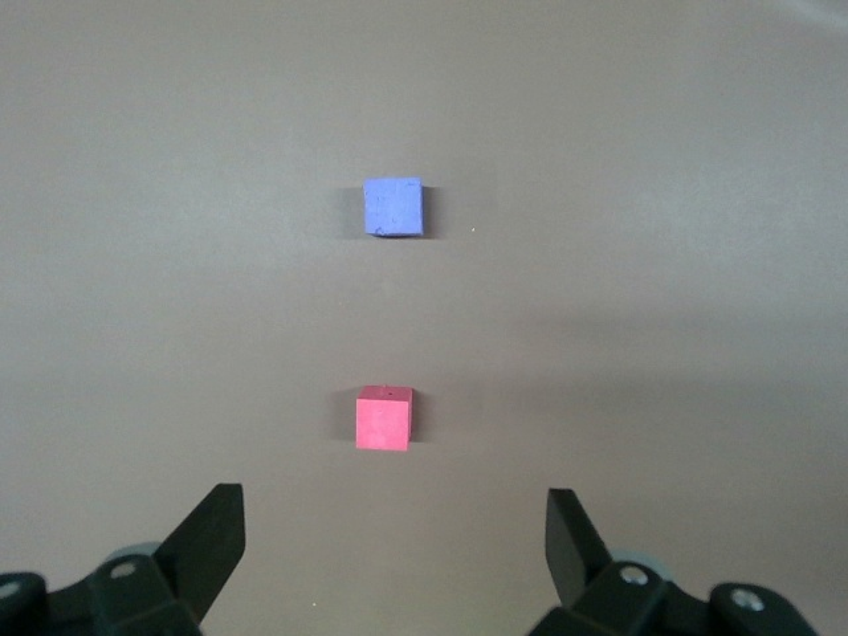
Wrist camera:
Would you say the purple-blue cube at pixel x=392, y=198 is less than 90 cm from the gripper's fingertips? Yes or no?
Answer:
yes
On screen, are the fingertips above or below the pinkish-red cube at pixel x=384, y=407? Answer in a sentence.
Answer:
The fingertips appear below the pinkish-red cube at pixel x=384, y=407 in the picture.
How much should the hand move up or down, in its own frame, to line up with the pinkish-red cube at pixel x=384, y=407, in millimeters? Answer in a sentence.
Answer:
The up/down move of the end effector in its own frame that lines it up with the pinkish-red cube at pixel x=384, y=407 is 70 mm down.
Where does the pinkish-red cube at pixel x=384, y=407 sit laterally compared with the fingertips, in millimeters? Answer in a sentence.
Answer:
Relative to the jaws, the side-to-side position of the pinkish-red cube at pixel x=384, y=407 is 40 mm to the left.
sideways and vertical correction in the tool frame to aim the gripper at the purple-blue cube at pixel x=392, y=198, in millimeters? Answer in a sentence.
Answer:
Aligning the claw with the purple-blue cube at pixel x=392, y=198 in the gripper's own frame takes 28 mm to the left and 163 mm up.
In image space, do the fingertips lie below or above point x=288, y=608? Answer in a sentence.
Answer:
In the image, the fingertips are above point x=288, y=608.
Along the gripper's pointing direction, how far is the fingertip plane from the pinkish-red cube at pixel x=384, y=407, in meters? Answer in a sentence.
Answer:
In the gripper's forward direction, the gap from the tips to the pinkish-red cube at pixel x=384, y=407 measures 0.415 m.
